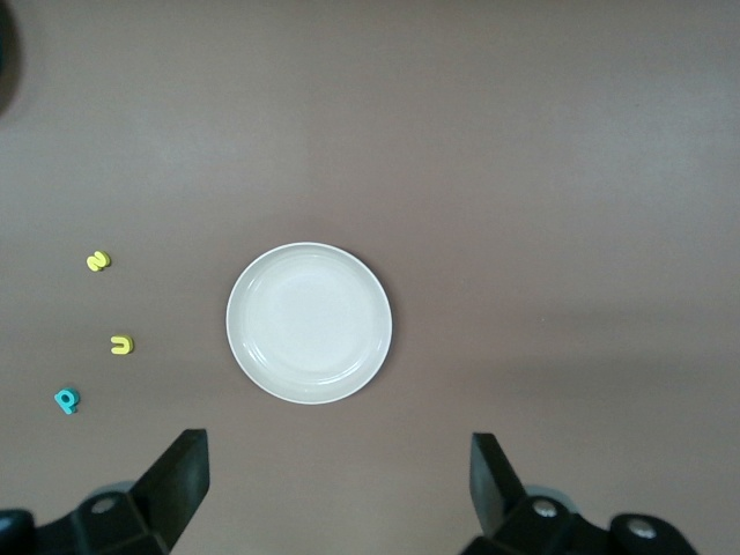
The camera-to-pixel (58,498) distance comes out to 24.1 inches.
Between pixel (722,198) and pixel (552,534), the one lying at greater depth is pixel (722,198).
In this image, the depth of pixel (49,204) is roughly 21.7 inches.
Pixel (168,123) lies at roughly 20.9 inches from the camera.
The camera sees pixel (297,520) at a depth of 23.6 inches.
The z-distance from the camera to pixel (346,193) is 20.9 inches.
